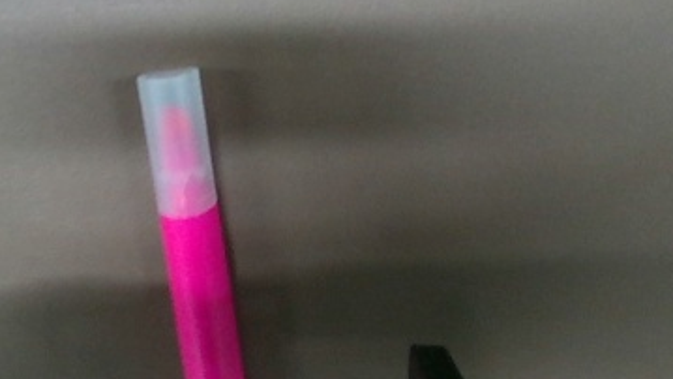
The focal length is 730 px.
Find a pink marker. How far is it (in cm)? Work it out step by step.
Position in the image: (199, 288)
Edges: (172, 305), (233, 296)
Apparent span = sqrt((233 - 172)**2 + (305 - 296)**2) = 62 px
Real span ~ 1.6 cm
Distance from the camera = focal length * real span / apparent span = 730 * 1.6 / 62 = 18.8 cm
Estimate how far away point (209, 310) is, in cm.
19.1
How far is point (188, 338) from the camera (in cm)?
19.4
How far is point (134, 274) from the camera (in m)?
0.196
